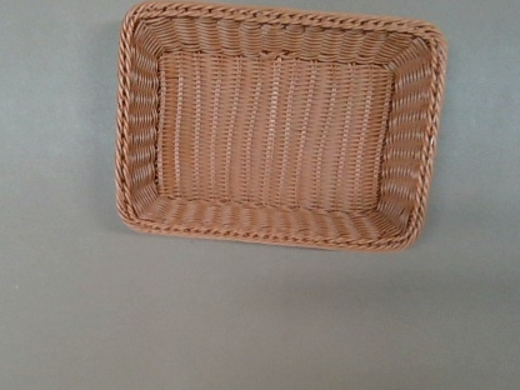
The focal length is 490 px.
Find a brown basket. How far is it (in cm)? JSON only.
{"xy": [280, 126], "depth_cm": 57.5}
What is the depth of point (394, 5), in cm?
55.2
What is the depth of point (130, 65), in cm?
51.5
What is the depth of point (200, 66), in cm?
56.4
